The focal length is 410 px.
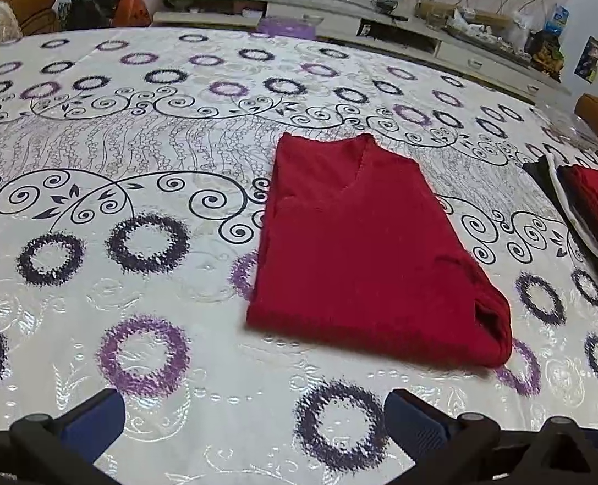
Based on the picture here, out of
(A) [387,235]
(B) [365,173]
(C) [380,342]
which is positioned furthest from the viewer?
(B) [365,173]

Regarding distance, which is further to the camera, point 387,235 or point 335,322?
point 387,235

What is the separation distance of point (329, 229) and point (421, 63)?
206.8 centimetres

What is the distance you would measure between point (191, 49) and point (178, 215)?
473 millimetres

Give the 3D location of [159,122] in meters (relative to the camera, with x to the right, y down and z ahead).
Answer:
(-0.163, -0.149, 0.457)

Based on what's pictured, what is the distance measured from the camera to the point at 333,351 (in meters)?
0.276

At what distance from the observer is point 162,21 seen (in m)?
1.763

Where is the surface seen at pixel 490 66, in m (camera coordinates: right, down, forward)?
(1.102, -1.024, 1.996)

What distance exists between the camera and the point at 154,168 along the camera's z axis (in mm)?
387

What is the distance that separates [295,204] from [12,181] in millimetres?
288

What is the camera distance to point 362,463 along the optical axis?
0.725ft

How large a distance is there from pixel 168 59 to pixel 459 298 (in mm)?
586

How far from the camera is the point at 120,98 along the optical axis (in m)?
0.491

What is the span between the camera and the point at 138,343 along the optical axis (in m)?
0.249

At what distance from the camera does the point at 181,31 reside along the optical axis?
754 millimetres

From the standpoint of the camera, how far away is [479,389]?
0.278 m

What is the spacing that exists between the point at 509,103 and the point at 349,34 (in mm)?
1273

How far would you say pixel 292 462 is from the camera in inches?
8.44

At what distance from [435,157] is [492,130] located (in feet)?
0.837

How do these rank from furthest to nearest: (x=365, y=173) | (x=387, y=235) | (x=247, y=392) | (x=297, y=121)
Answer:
(x=297, y=121)
(x=365, y=173)
(x=387, y=235)
(x=247, y=392)

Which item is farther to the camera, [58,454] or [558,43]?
[558,43]

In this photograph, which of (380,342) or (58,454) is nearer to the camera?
(58,454)

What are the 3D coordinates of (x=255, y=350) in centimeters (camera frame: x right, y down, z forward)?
(-2.9, 7.2, 26.4)
